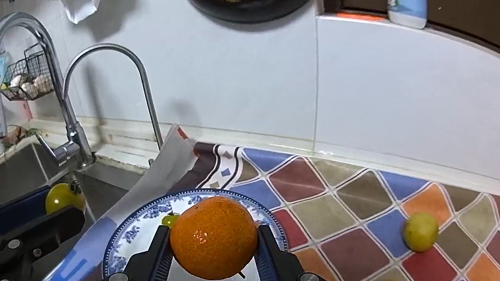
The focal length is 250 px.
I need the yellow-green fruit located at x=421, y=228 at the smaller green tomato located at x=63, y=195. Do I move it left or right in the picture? left
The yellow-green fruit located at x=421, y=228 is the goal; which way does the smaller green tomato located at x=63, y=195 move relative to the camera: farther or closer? farther
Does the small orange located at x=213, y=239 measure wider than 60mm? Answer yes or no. No
